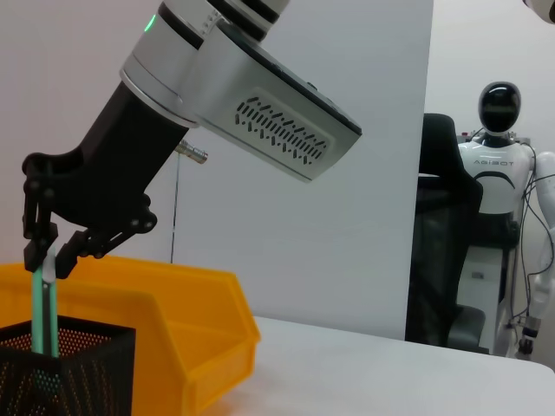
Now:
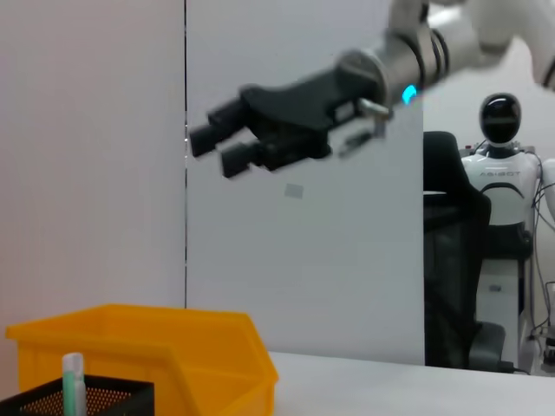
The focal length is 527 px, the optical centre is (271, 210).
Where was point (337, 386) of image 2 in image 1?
[317, 354]
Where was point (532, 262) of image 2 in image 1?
[517, 252]
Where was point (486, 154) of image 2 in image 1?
[481, 142]
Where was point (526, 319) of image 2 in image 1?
[506, 308]
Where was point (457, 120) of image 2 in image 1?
[458, 105]
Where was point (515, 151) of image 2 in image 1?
[511, 141]
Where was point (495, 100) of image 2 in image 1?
[496, 88]
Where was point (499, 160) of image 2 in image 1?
[494, 149]
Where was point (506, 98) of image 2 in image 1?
[506, 87]
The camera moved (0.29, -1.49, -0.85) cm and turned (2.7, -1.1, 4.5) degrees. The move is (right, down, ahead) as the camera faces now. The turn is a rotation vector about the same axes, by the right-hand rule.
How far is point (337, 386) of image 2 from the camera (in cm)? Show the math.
In image 1: (317, 354)
Lens distortion: small
Without the rotation = (317, 354) rotated by (-2.7, 1.1, -4.5) degrees = (340, 377)
Shift in y = 377 − 386 = -9 px, too small to triangulate
Estimated depth ≈ 68.6 cm
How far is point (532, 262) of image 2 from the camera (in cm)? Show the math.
In image 1: (517, 252)
Lens distortion: small
Without the rotation = (517, 252) rotated by (-2.7, 1.1, -4.5) degrees = (534, 257)
Shift in y = 257 − 262 = -5 px, too small to triangulate
Estimated depth ≈ 230.9 cm
